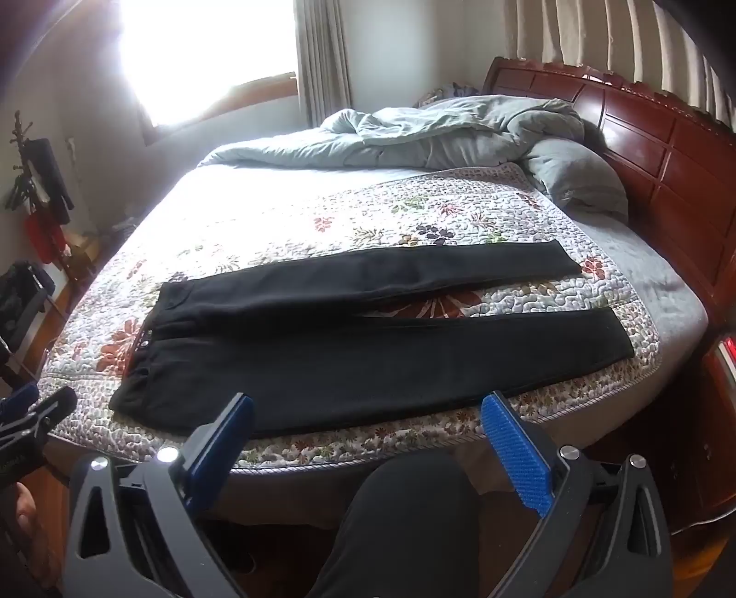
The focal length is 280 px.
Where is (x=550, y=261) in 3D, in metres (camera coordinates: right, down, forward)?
(0.382, -0.107, 0.486)

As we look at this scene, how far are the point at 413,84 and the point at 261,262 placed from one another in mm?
2049

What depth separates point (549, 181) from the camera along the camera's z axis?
0.65 meters

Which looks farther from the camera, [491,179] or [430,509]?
[491,179]

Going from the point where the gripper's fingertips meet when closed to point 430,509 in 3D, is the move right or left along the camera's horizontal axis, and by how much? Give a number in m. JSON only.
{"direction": "right", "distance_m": 0.059}

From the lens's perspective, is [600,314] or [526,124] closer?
[600,314]

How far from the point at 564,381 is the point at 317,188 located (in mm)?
904

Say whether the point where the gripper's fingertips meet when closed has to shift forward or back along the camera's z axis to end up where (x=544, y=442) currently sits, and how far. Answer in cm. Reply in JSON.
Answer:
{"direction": "back", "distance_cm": 5.4}

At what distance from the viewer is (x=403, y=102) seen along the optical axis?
5.619ft

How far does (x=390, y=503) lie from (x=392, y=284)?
1.102ft

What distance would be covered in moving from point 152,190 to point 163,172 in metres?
0.20

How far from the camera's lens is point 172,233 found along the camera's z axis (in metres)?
0.79

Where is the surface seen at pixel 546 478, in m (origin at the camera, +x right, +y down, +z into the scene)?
(0.054, 0.050, 0.060)

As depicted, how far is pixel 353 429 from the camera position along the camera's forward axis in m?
0.32

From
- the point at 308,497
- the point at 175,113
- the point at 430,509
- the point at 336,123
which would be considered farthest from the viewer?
the point at 175,113

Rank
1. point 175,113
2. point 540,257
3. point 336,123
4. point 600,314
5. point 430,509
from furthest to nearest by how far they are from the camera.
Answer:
point 175,113
point 336,123
point 540,257
point 600,314
point 430,509

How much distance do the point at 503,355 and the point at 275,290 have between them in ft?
1.28

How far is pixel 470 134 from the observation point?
30.46 inches

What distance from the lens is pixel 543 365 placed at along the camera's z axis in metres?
0.34

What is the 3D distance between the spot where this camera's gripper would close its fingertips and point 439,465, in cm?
19.0

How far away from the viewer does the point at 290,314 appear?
431 millimetres

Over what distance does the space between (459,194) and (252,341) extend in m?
0.67

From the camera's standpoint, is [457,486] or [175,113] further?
[175,113]

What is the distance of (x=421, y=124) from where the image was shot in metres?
0.86

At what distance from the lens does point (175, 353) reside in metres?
0.38

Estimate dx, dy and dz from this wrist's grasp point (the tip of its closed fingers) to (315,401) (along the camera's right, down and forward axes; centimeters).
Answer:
(-6.7, 7.6, 20.9)

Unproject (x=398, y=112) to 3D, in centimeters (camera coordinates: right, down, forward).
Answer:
(14.1, -91.6, 104.2)
